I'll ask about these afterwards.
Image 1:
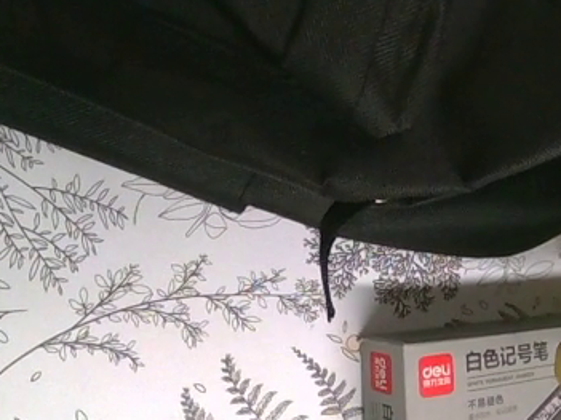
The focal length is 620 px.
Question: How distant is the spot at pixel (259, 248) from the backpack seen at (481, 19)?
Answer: about 11.9 cm

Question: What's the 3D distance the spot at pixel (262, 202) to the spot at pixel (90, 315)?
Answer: about 7.5 cm

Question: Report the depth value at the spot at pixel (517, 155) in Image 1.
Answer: about 19.0 cm

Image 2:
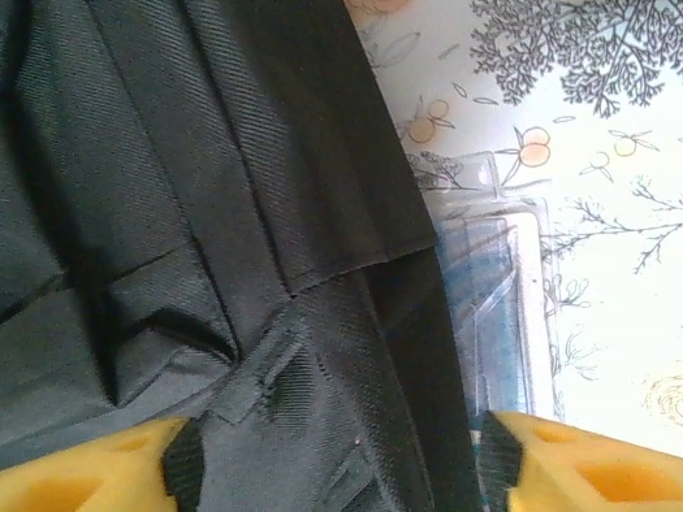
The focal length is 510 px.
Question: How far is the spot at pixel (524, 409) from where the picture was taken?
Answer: about 20.5 cm

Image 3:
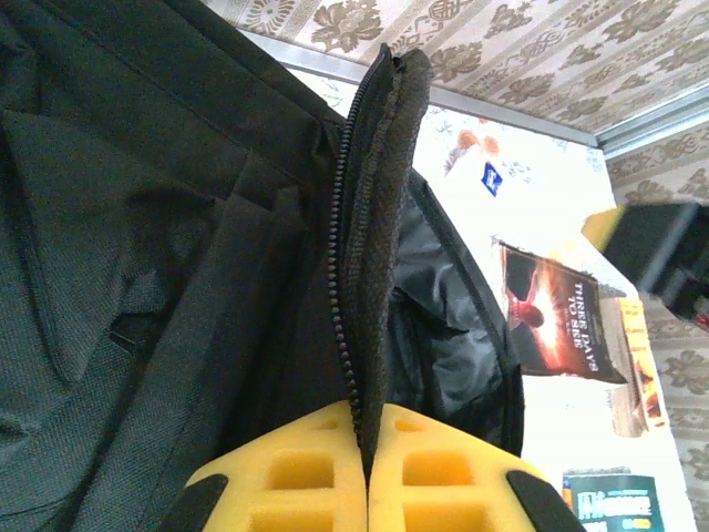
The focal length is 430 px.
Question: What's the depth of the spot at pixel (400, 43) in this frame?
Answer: about 42.5 cm

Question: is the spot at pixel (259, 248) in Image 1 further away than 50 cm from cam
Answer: no

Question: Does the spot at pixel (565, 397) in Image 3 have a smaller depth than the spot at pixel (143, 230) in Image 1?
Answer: no

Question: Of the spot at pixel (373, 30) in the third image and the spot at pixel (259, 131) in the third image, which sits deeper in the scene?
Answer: the spot at pixel (373, 30) in the third image

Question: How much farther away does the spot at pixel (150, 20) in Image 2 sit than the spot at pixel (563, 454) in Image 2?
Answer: about 7.6 cm

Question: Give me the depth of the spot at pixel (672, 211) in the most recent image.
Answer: about 25.7 cm

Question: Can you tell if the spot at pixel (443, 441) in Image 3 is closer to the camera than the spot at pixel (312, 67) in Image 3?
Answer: yes

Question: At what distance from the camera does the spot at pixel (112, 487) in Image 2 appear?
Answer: about 6.7 cm

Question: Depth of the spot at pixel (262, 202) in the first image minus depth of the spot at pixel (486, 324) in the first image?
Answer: about -4.0 cm

